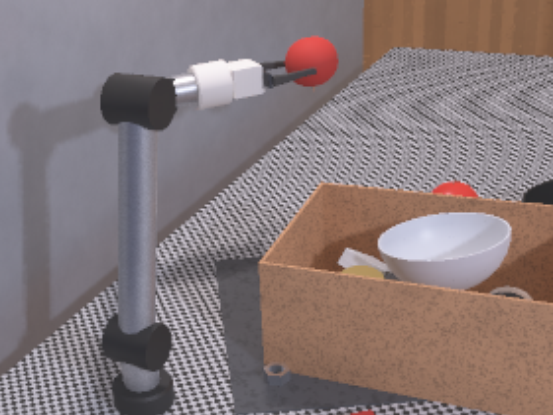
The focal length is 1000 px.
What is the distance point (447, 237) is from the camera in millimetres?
1483

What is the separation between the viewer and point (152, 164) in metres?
1.235

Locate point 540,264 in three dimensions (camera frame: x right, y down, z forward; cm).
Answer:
(36.2, 8.3, 150.0)

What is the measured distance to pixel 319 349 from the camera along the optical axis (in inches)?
54.17

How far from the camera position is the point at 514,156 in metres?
2.033

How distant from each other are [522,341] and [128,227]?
0.492 m

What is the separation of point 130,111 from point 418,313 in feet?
1.442

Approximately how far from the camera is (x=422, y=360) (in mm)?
1328

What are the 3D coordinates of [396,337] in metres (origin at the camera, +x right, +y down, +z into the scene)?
(0.150, 0.167, 1.325)

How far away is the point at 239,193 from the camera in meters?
1.947

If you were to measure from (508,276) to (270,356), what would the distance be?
37.0cm

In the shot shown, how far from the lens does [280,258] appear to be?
4.644 ft

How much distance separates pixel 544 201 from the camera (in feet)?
5.634

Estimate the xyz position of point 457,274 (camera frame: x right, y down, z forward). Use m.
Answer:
(0.225, 0.087, 1.339)

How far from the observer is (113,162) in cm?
175.5
